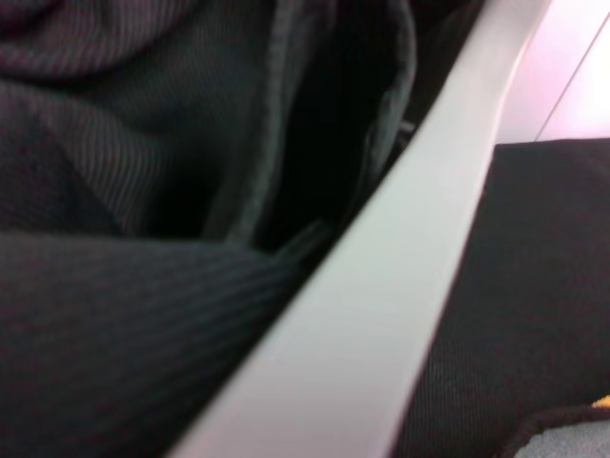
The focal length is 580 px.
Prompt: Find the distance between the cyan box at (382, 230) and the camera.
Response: I can't see the cyan box here.

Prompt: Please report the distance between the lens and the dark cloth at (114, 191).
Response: Somewhere near 0.097 m.

